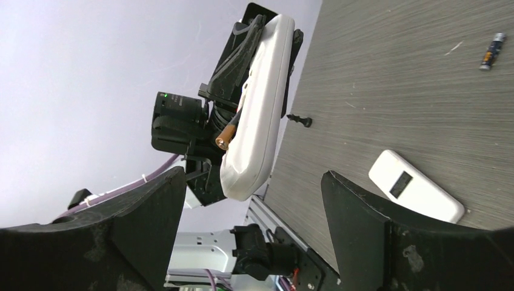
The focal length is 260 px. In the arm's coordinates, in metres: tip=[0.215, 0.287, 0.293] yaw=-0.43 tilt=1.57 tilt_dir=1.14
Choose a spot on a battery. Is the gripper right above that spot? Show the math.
Battery: pixel (495, 48)
Spot straight below the gripper: (253, 175)
Error right in the image ≈ 0.089 m
Error up in the image ≈ 0.196 m
Image right, in the arm's axes = (cos(yaw), sin(yaw)) = (cos(-0.43), sin(-0.43)) = (0.909, -0.417)
Image up, in the arm's axes = (-sin(yaw), cos(yaw)) = (0.417, 0.909)
Move = error right × image right + error up × image up = 0.089 × (0.909, -0.417) + 0.196 × (0.417, 0.909) = (0.163, 0.141) m
Target = tip + move = (0.215, 0.287) + (0.163, 0.141) = (0.378, 0.428) m
Distance to move = √(0.163² + 0.141²) = 0.216 m
Lined up (within 0.02 m)? 0.216 ≥ 0.02, so no
